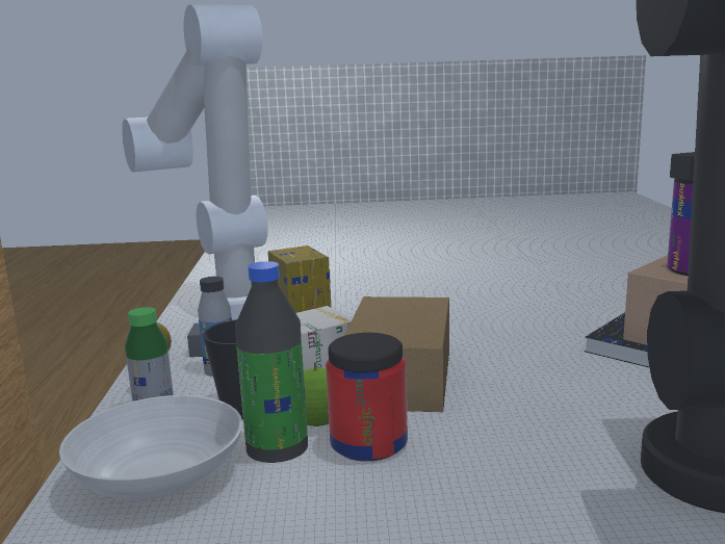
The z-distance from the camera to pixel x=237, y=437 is 714 millimeters.
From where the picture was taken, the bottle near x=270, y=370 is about 729 millimeters away.
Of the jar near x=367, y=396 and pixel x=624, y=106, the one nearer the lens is the jar near x=367, y=396.
